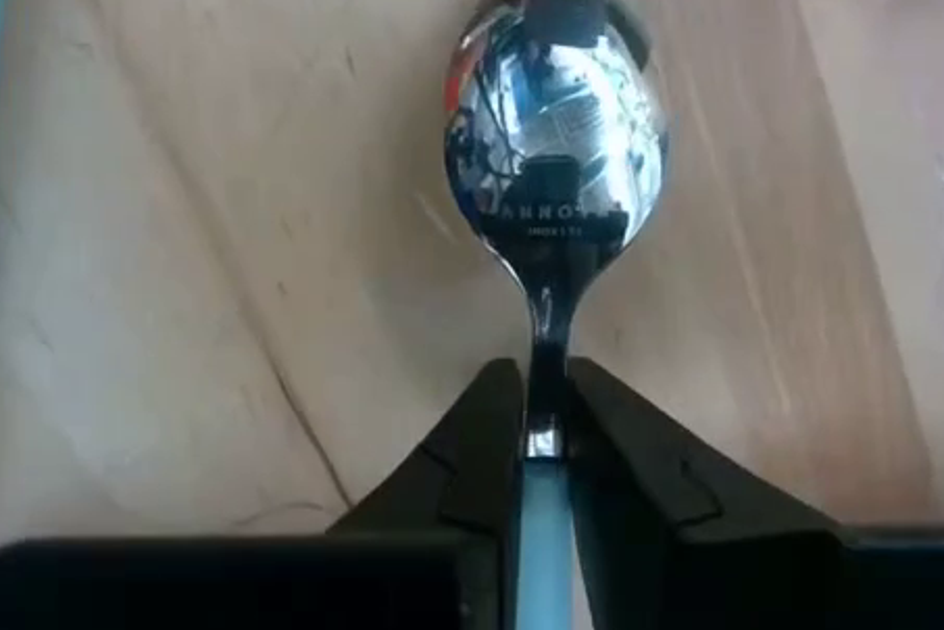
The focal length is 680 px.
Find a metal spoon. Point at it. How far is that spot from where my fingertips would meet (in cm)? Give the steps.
Where the fingertips would meet: at (554, 398), depth ≈ 10.9 cm
Metal spoon: at (559, 128), depth ≈ 8.8 cm
Forward = object depth − fingertip depth = 8.8 − 10.9 = -2.1 cm
Right of the fingertips ≈ -0.1 cm
Down from the fingertips ≈ -3.8 cm
Distance = √(forward² + right² + down²) = √((-2.1)² + (-0.1)² + (-3.8)²) = 4.3 cm
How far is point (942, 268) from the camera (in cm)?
10.7
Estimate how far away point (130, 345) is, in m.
0.114
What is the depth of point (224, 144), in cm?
10.4
